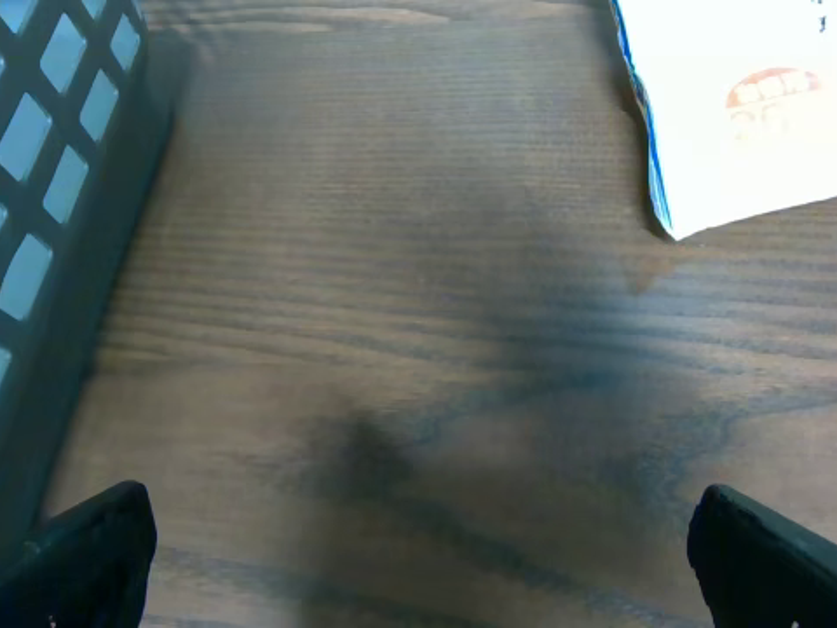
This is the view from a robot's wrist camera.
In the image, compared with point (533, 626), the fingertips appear higher.
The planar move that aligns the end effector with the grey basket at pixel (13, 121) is 11.6 cm to the left and 5.1 cm up.
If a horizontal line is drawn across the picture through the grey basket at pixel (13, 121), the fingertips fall below it.
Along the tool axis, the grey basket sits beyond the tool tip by 9.8 cm.
